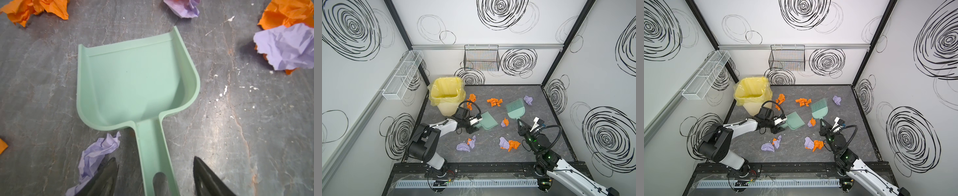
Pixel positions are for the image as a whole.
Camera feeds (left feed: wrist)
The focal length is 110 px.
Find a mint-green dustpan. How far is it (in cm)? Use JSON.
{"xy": [136, 81], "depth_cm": 15.5}
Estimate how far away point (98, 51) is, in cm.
16.6
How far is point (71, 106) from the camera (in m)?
0.146
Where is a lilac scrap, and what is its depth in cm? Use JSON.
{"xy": [96, 156], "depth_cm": 12.6}
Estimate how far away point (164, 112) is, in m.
0.112
